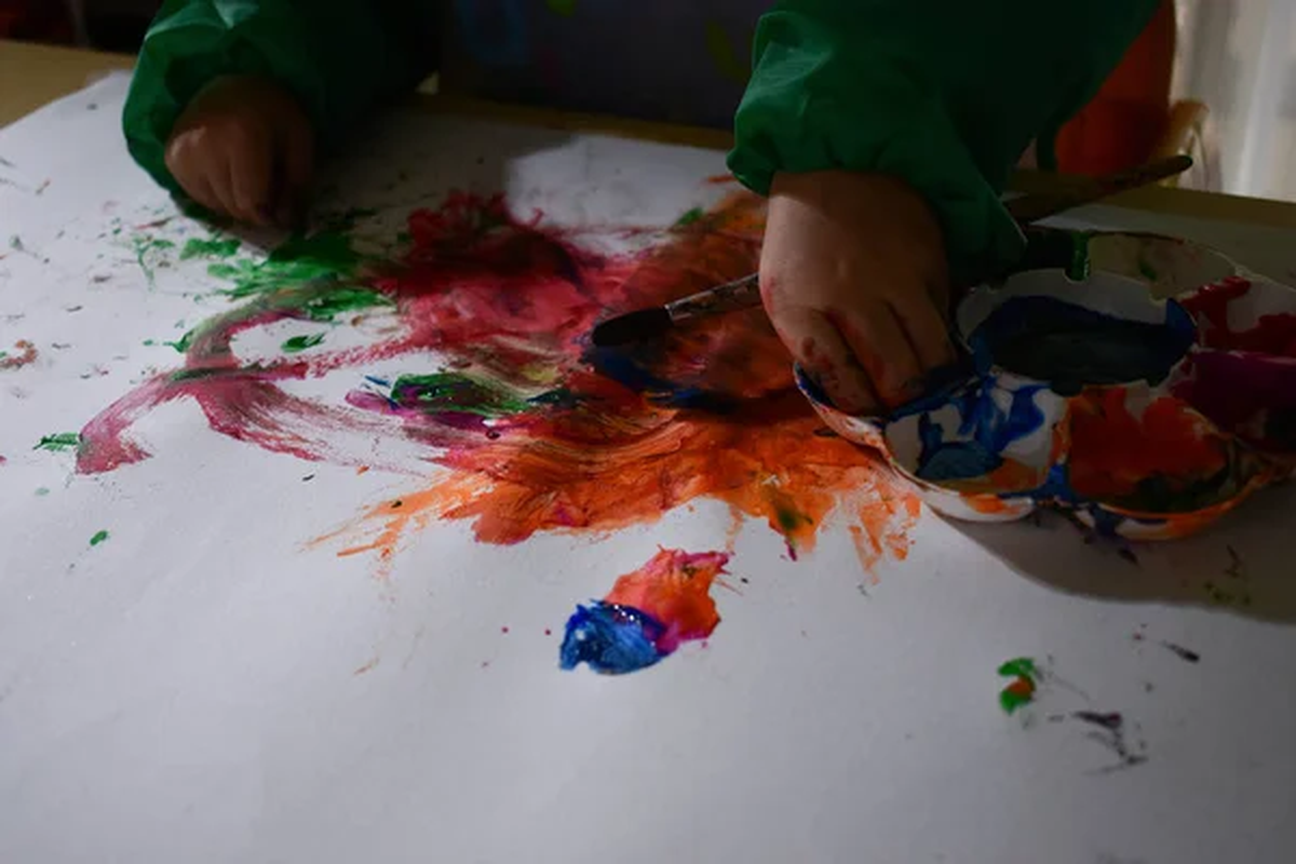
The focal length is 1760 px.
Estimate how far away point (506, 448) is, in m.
0.463
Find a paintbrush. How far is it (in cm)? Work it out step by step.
Position in the image: (750, 286)
Endpoints: (590, 338), (1191, 160)
Apparent size = √((1191 − 590)² + (338 − 160)²) = 627 px
Physical size ≈ 17.5 cm
Depth = focal length × physical size / apparent size = 1760 × 17.5 / 627 = 49.1 cm
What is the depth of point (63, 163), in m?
0.622
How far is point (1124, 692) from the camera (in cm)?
38.1
